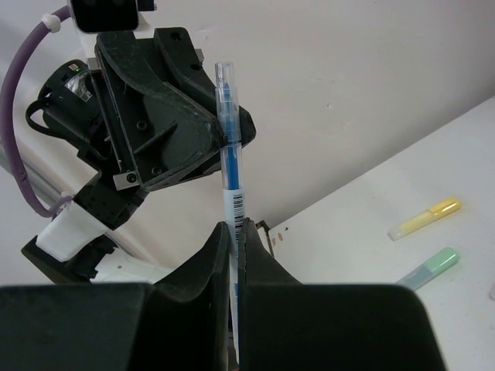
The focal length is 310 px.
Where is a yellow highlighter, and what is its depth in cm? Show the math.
Position in the image: (451, 204)
Endpoints: (389, 235), (458, 201)
Size in pixels = sqrt((458 - 389)^2 + (235 - 201)^2) = 77 px
Actual size: about 11.9 cm
Depth = focal length * actual size / size in pixels = 310 * 11.9 / 77 = 47.9 cm
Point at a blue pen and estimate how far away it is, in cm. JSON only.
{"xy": [227, 103], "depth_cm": 12.8}
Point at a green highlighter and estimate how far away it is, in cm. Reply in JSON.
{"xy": [441, 262], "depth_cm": 42.5}
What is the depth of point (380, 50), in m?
0.618
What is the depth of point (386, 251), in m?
0.508
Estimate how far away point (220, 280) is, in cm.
7.8
